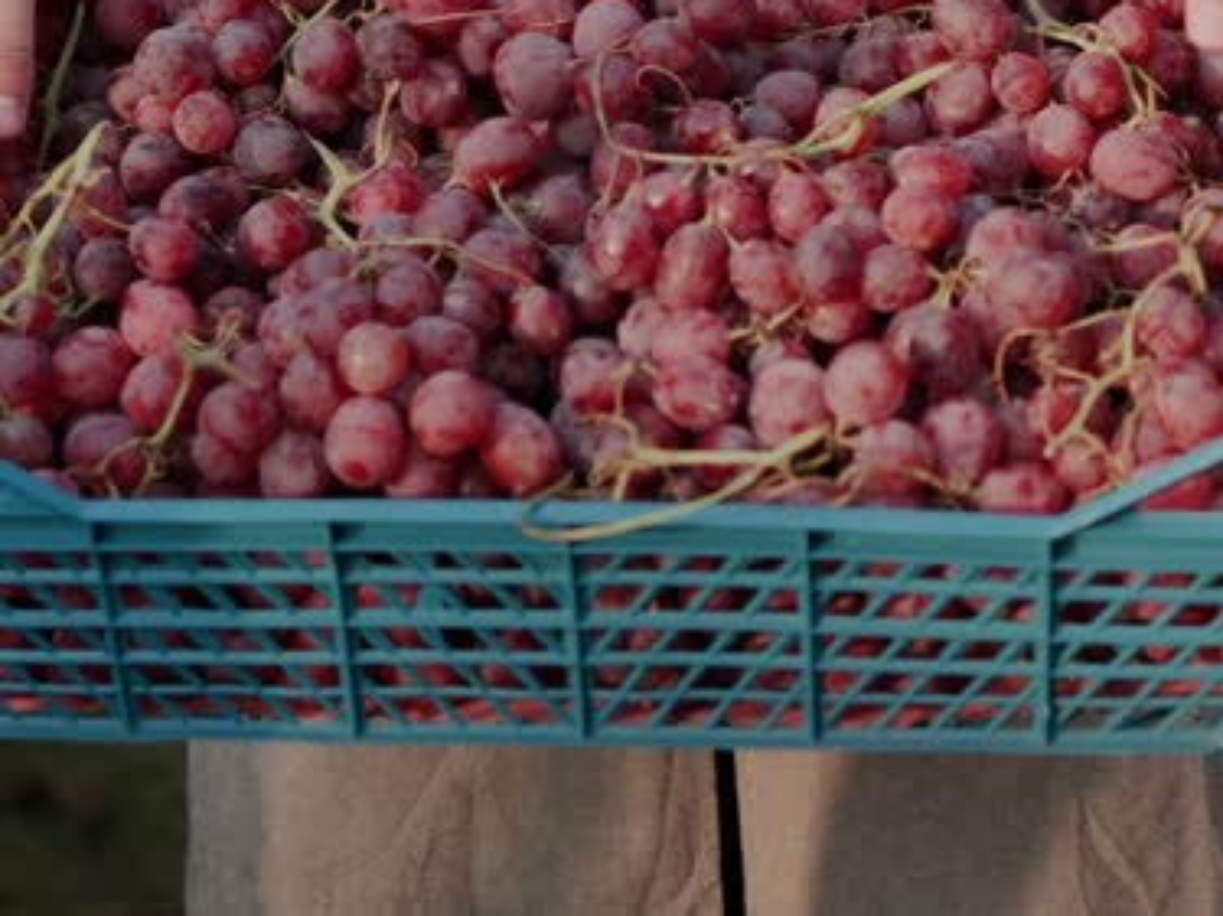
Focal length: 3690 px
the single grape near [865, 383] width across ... 2.6 cm
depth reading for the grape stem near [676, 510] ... 112.6 cm
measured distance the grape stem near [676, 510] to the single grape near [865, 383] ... 9.3 cm
